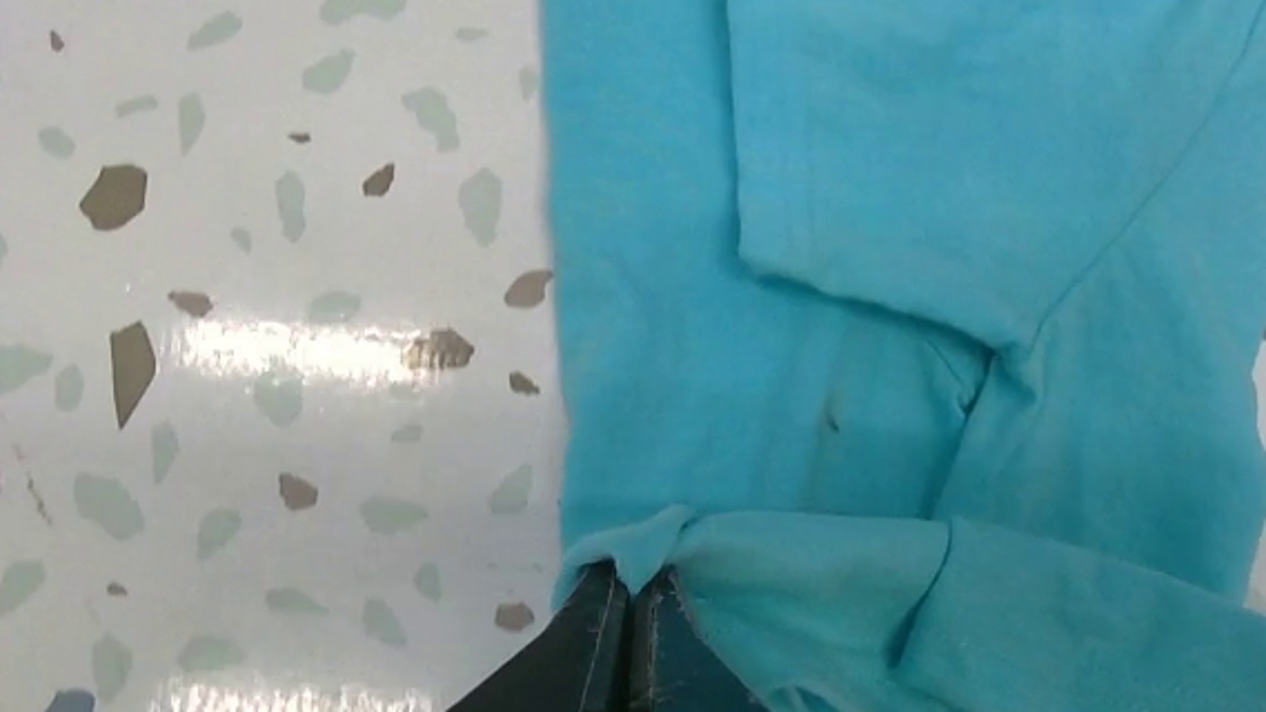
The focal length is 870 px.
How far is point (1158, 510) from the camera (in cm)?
23.8
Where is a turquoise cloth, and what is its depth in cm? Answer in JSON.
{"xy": [924, 179], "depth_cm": 23.1}
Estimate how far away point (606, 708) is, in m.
0.087
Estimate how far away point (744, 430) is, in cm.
23.0
